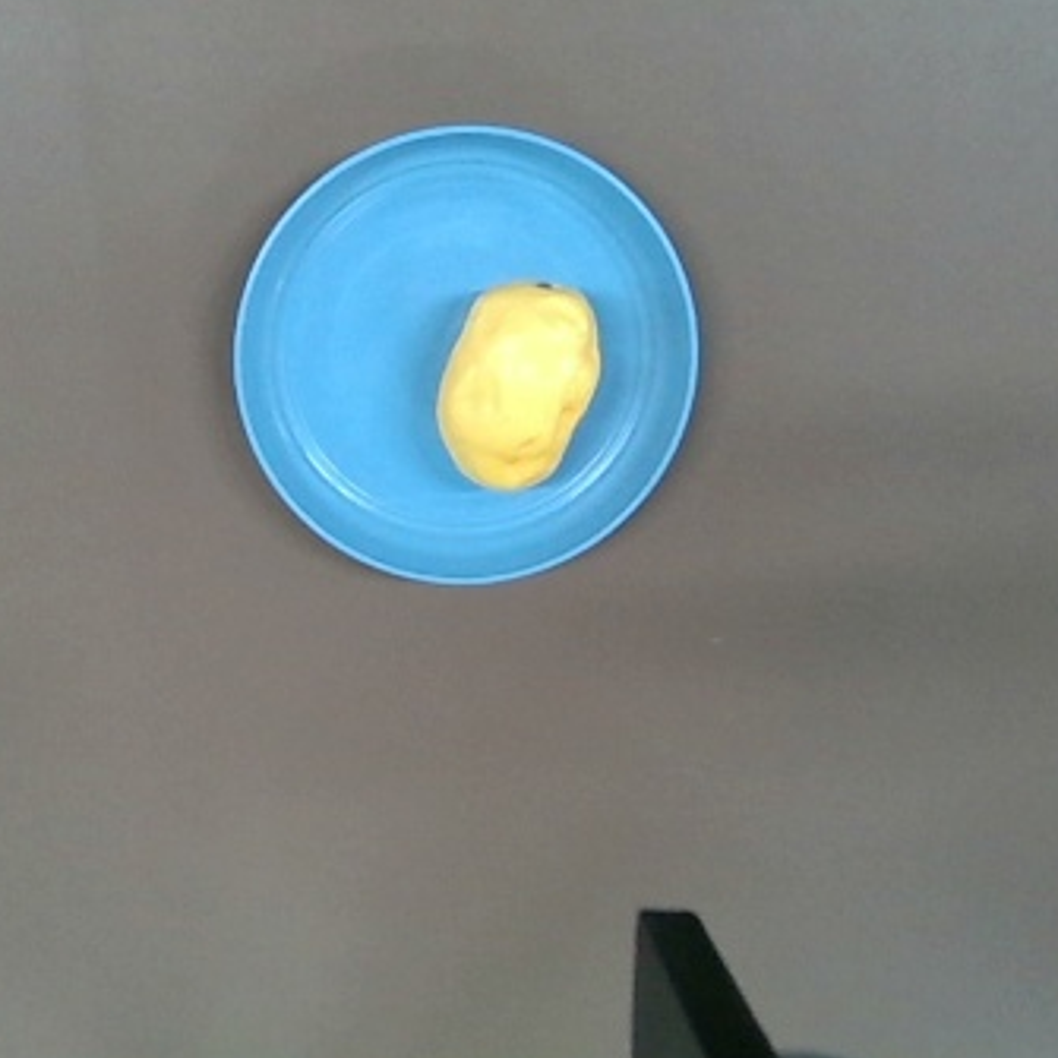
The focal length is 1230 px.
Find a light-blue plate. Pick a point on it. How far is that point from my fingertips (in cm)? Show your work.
Where the fingertips would meet: at (287, 936), depth: about 16.4 cm
Light-blue plate: at (371, 273), depth: about 53.0 cm
Ahead = object depth - fingertip depth = 53.0 - 16.4 = 36.6 cm
Right of the fingertips: about 1.2 cm
Down from the fingertips: about -15.4 cm
Total distance = sqrt(ahead^2 + right^2 + down^2) = sqrt(36.6^2 + 1.2^2 + (-15.4)^2) = 39.7 cm
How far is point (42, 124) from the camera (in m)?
0.522
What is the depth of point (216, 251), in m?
0.534
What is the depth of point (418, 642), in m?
0.581
